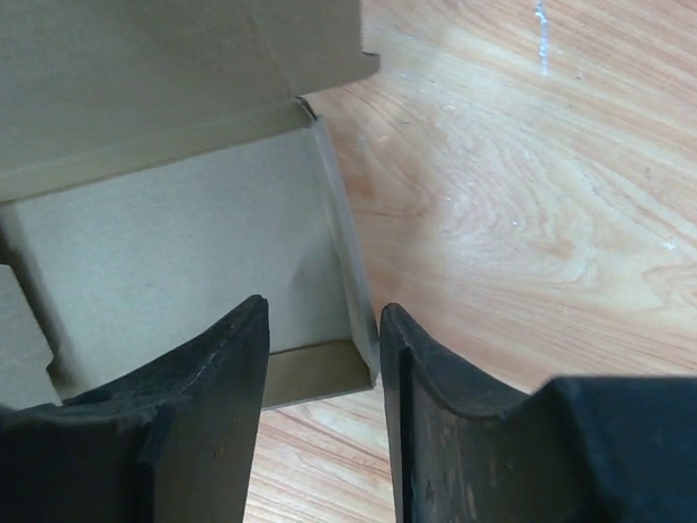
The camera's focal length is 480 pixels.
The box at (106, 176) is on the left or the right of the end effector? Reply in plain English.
The box? left.
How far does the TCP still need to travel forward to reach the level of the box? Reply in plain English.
About 4.2cm along the axis.
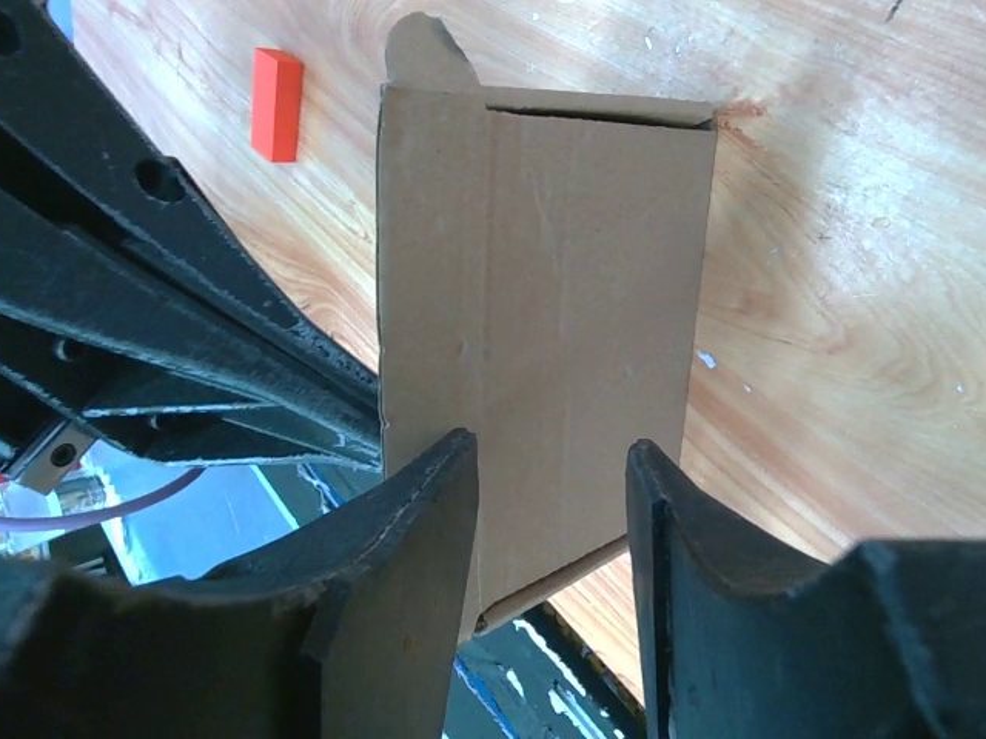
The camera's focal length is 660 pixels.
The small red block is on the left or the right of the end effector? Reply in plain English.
The small red block? left.
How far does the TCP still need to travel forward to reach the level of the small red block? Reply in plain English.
About 23.2cm along the axis.
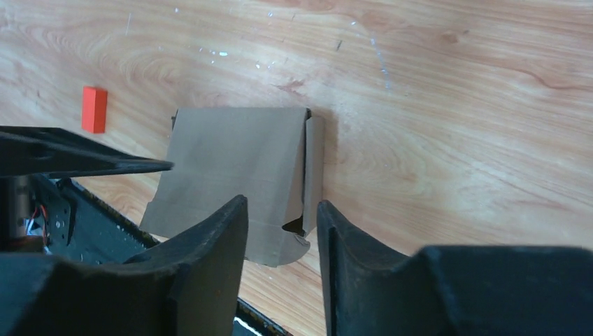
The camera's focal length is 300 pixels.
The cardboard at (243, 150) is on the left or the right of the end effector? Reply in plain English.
The cardboard? left.
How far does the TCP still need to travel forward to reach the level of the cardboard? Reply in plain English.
About 6.6cm along the axis.
